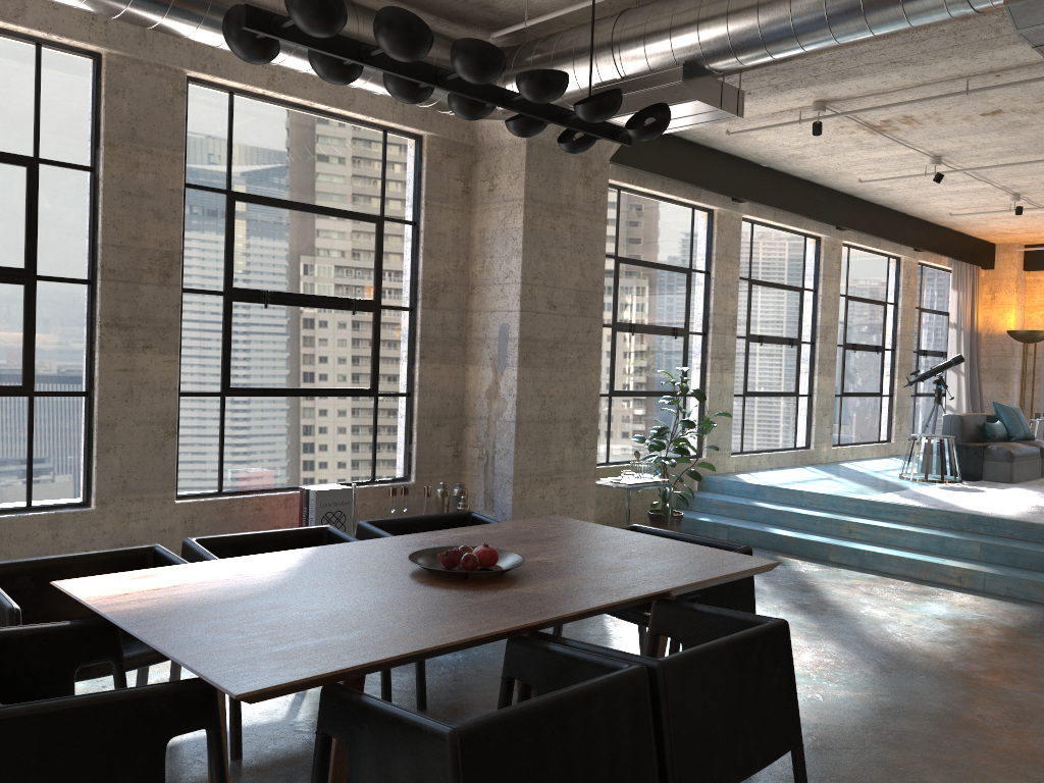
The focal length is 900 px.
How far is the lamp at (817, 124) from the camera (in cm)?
710.8
